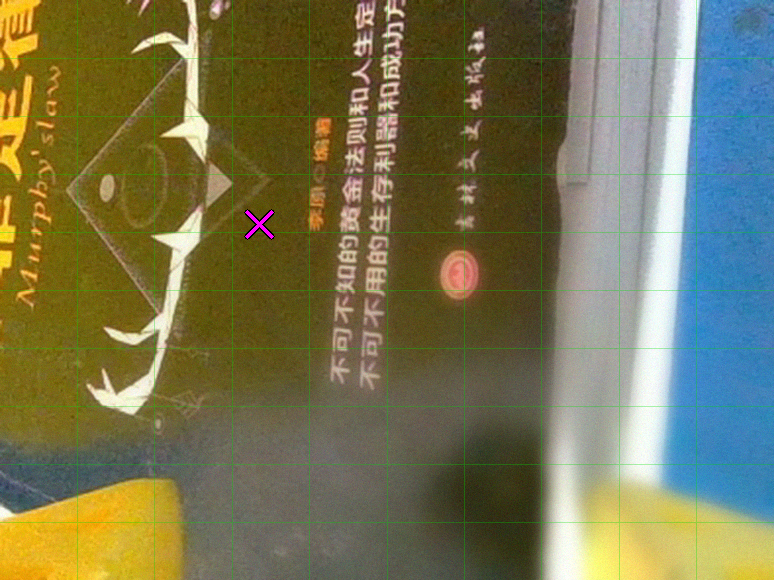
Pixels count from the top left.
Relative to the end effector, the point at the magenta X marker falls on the left.
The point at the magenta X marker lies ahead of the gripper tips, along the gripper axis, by 43 millimetres.
